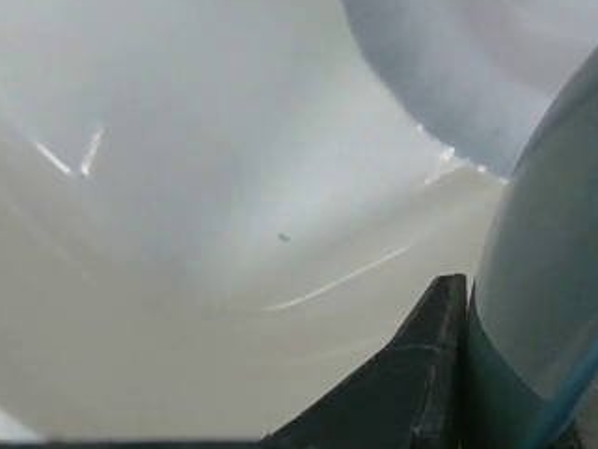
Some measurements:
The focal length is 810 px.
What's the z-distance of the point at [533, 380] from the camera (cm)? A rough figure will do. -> 9 cm, roughly.
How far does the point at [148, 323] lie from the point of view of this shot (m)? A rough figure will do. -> Looks like 0.31 m.
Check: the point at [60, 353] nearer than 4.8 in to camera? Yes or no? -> no
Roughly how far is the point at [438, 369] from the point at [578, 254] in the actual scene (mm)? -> The distance is about 24 mm.
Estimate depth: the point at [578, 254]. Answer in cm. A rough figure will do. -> Around 9 cm.
